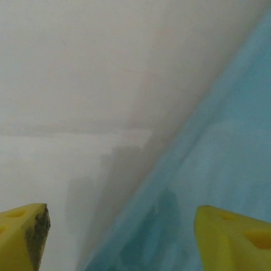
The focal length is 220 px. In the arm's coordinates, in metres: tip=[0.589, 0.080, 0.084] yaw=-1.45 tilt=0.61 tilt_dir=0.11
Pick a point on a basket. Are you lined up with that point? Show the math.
Basket: pixel (244, 147)
Spot straight below the gripper: (121, 196)
Offset right in the image ≈ 0.089 m
Offset up in the image ≈ 0.035 m
Image right, in the arm's axes = (cos(yaw), sin(yaw)) = (cos(-1.45), sin(-1.45)) = (0.121, -0.993)
Image up, in the arm's axes = (-sin(yaw), cos(yaw)) = (0.993, 0.121)
Move = offset right * image right + offset up * image up = 0.089 * (0.121, -0.993) + 0.035 * (0.993, 0.121) = (0.046, -0.084) m
Target = tip + move = (0.589, 0.080) + (0.046, -0.084) = (0.635, -0.004) m
Length of the move = sqrt(0.046^2 + (-0.084)^2) = 0.096 m
Lined up (within 0.02 m)? 0.096 >= 0.02, so no
